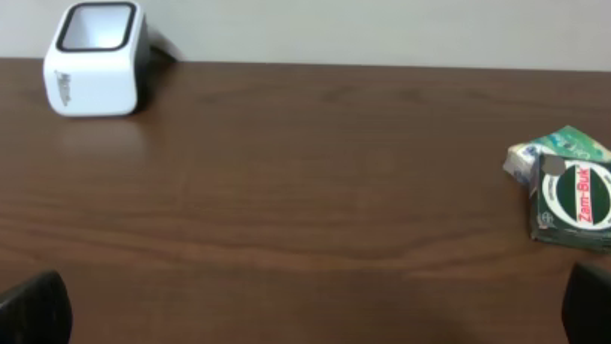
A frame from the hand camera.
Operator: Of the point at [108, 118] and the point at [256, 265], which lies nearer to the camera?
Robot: the point at [256, 265]
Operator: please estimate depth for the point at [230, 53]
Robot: about 59.6 cm
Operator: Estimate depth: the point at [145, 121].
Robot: about 48.8 cm
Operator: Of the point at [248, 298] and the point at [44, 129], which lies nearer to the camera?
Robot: the point at [248, 298]
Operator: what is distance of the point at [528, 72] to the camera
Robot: about 59.2 cm
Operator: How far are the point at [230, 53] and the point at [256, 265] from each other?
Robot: about 34.2 cm
